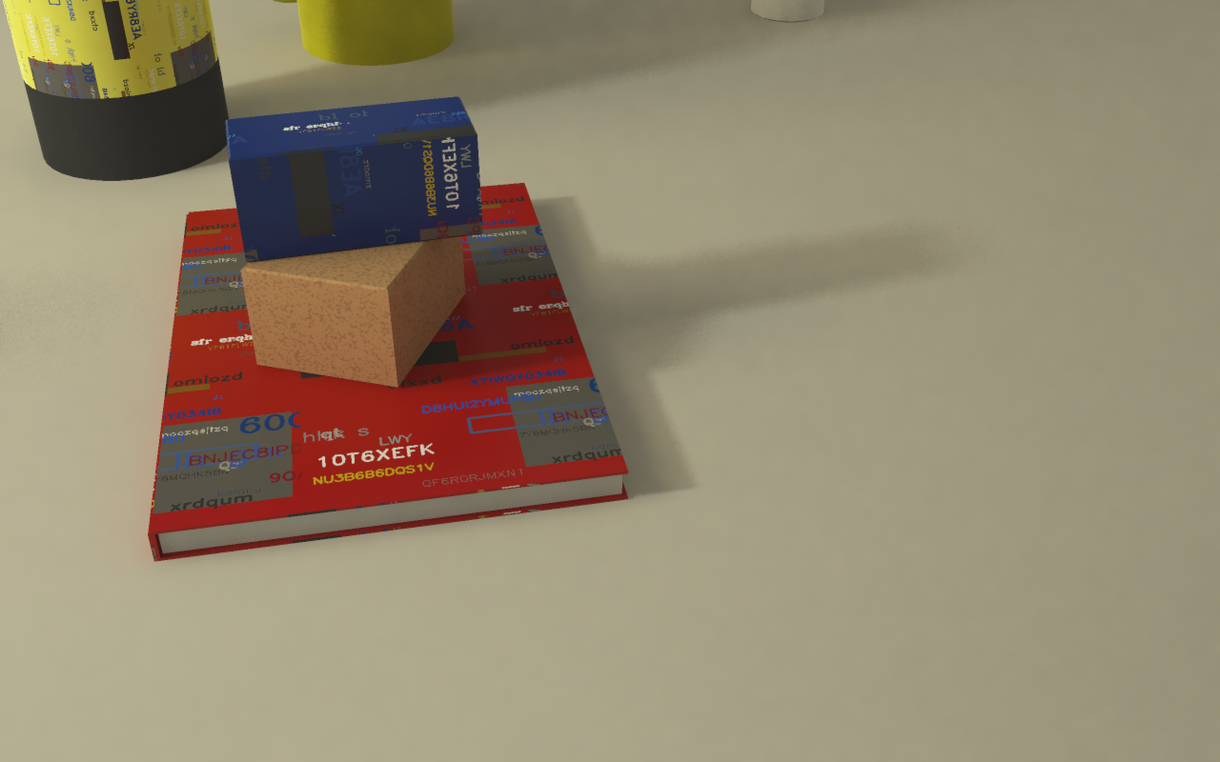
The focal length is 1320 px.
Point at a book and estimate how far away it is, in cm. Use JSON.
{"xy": [370, 445], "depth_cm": 42.1}
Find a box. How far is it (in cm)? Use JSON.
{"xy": [355, 177], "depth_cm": 43.3}
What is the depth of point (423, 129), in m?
0.44
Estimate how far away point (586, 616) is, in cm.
37.3
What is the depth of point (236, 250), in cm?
52.9
